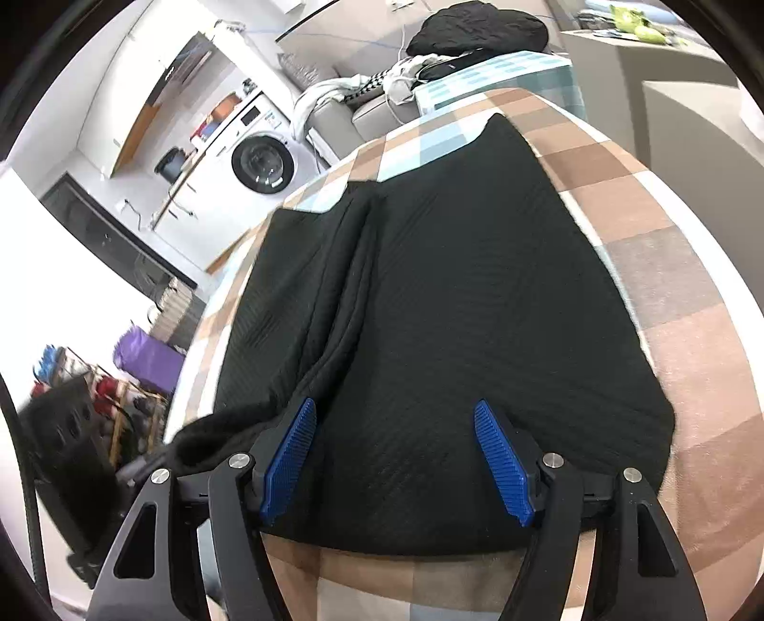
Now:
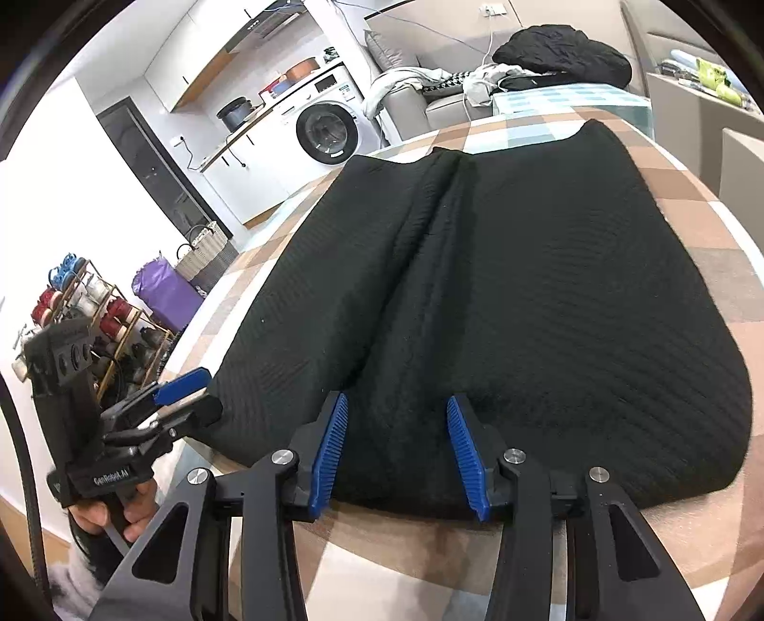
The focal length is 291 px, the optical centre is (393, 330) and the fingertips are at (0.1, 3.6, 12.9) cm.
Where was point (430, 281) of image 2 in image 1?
[350, 337]
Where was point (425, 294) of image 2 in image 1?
[347, 351]
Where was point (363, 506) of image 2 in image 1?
[340, 549]
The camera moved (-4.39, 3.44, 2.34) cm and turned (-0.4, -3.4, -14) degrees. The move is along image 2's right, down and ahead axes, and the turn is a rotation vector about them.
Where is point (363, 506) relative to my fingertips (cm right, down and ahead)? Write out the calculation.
Match in image 1: (340, 549)
Lens distortion: too large to triangulate
Depth ≈ 12.4 cm
Right of the camera ≈ -1.5 cm
Down from the camera ≈ 8.7 cm
From the fingertips = (right, down, depth) - fingertips = (-1.5, 8.7, 12.4) - (0.1, 3.6, 12.9) = (-1.6, 5.1, -0.5) cm
If I closed now, would that point be between the fingertips? no
